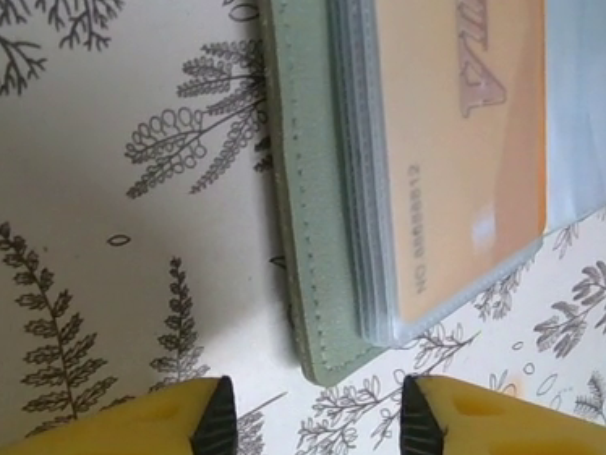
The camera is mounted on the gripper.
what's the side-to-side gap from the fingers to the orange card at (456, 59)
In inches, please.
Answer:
Right 1 inch.
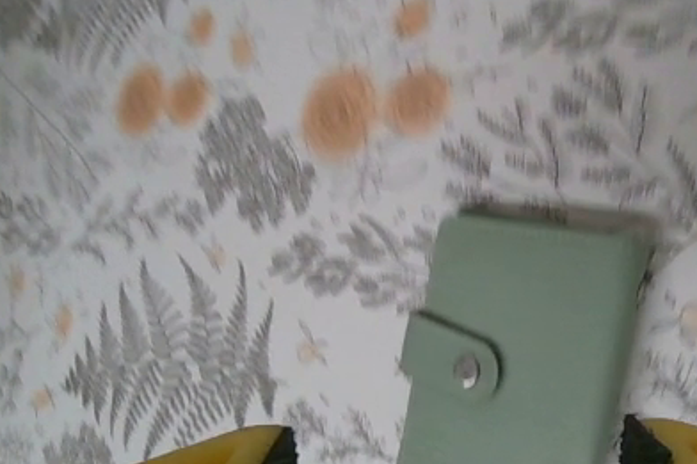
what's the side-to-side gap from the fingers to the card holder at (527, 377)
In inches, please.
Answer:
Right 1 inch.
